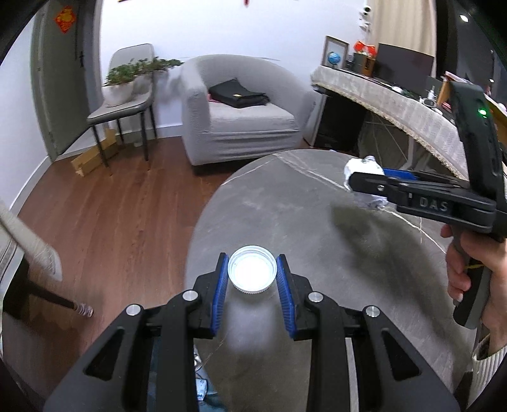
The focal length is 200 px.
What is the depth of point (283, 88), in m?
0.991
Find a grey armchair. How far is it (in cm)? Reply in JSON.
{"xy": [219, 132], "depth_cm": 87.5}
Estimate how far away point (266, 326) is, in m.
0.133
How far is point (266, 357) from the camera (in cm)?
11.4
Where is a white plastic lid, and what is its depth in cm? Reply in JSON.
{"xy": [252, 266], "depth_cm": 11.8}
